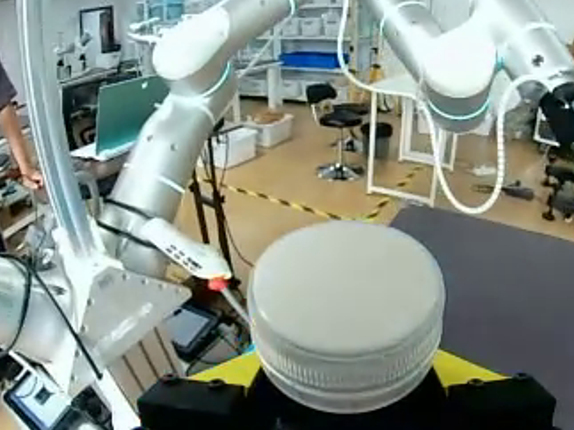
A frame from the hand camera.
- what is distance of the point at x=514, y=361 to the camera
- Approximately 37.7 centimetres
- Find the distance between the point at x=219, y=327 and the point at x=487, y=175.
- Approximately 250.1 centimetres
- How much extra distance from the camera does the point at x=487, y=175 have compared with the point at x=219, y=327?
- Approximately 161.9 centimetres
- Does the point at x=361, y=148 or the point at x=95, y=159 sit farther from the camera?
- The point at x=361, y=148
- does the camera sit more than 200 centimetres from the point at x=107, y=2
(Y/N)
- Y
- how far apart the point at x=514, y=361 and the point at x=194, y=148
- Approximately 58.3 centimetres
